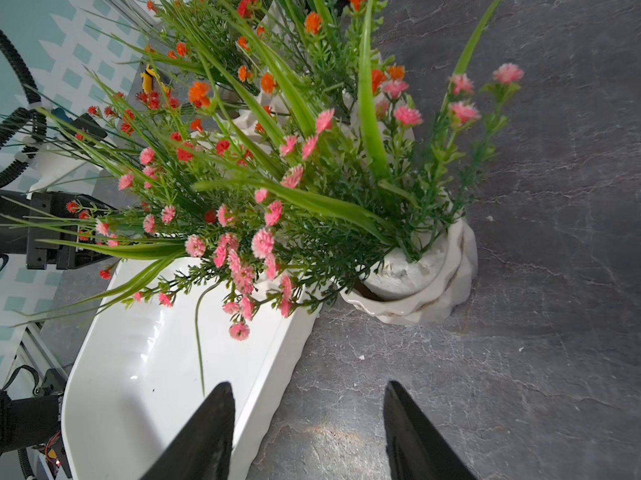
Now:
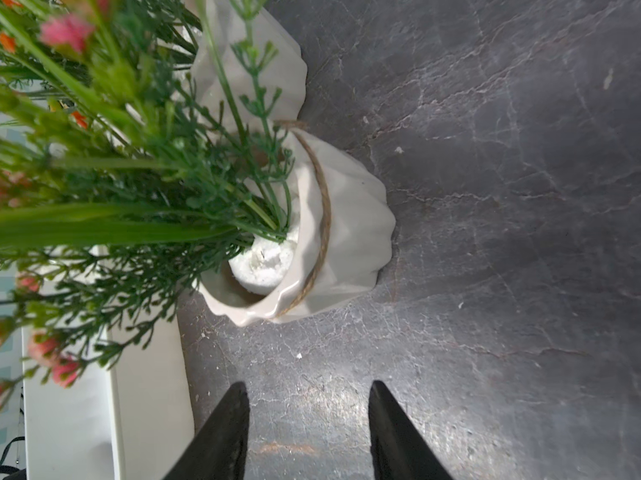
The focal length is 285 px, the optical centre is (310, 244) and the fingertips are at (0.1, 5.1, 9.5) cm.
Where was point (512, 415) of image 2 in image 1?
[549, 443]
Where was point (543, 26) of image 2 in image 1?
[624, 166]
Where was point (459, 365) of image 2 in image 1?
[511, 395]
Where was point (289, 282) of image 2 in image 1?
[430, 292]
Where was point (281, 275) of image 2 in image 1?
[408, 285]
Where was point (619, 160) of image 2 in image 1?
out of view
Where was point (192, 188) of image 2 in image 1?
[405, 215]
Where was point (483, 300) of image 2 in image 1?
[540, 349]
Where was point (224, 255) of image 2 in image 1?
[379, 260]
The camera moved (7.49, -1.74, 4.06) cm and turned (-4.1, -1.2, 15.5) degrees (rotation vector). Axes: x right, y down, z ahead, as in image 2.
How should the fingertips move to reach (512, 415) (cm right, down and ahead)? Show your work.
In image 1: (549, 443)
Lens distortion: small
Without the rotation = (549, 443) rotated by (4.1, 1.2, -15.5) degrees = (591, 349)
Parallax in x = 591 - 512 = 79 px
Pixels from centre = 591 - 310 = 281 px
Depth = (focal length · move right - pixels from centre · move ahead) / parallax = (285 · 7.49 - 281 · 4.06) / 79 = (2134.65 - 1140.86) / 79 = 993.79 / 79 = 12.6 cm
Right of the camera ≈ 9.0 cm
Down from the camera ≈ 7.2 cm
Offset = (right, down, depth) - fingertips = (9.0, 7.2, 12.6) - (0.1, 5.1, 9.5) = (8.9, 2.1, 3.1) cm
Between the fingers? no
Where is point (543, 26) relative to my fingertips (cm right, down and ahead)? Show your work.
In image 1: (624, 166)
Lens distortion: small
Without the rotation = (624, 166) rotated by (4.1, 1.2, -15.5) degrees = (611, 54)
Parallax in x = 611 - 543 = 68 px
Pixels from centre = 611 - 310 = 301 px
Depth = (focal length · move right - pixels from centre · move ahead) / parallax = (285 · 7.49 - 301 · 4.06) / 68 = (2134.65 - 1222.06) / 68 = 912.59 / 68 = 13.4 cm
Right of the camera ≈ 11.0 cm
Down from the camera ≈ -9.6 cm
Offset = (right, down, depth) - fingertips = (11.0, -9.6, 13.4) - (0.1, 5.1, 9.5) = (10.9, -14.7, 3.9) cm
Between the fingers? no
